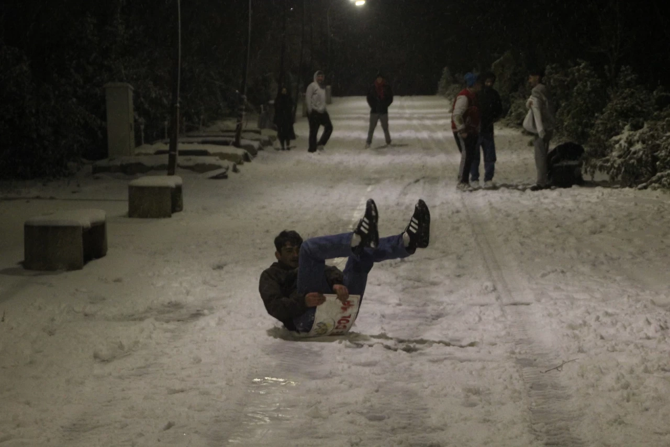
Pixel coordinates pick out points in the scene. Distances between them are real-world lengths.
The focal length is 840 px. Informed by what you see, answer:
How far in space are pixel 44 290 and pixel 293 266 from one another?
2688mm

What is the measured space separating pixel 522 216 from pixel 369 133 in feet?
36.2

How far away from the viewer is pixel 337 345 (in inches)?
240

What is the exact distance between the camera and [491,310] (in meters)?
7.01

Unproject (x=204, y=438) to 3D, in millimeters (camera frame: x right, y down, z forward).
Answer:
(-692, 1140, 4473)

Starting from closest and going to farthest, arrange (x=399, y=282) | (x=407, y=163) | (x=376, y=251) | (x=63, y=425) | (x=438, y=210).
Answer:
1. (x=63, y=425)
2. (x=376, y=251)
3. (x=399, y=282)
4. (x=438, y=210)
5. (x=407, y=163)

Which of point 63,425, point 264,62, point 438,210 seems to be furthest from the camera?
point 264,62

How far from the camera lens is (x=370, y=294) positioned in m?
7.71

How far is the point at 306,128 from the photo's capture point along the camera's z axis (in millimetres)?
30984

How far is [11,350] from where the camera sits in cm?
607

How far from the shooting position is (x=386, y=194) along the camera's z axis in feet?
46.3

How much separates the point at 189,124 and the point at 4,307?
21.0 meters

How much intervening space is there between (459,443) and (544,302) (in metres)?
3.11

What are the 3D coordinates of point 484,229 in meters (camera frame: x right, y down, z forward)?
(1.91, 0.07, 10.77)

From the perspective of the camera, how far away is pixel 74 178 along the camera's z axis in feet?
55.5

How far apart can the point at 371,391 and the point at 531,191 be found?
9.56 metres

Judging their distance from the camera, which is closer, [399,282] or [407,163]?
[399,282]

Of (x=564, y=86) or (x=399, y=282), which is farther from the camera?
(x=564, y=86)

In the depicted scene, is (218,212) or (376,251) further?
(218,212)

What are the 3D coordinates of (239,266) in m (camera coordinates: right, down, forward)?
(-1.01, 0.45, 8.89)

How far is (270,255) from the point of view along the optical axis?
942cm

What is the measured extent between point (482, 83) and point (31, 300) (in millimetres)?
10184

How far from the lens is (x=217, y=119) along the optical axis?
32562mm
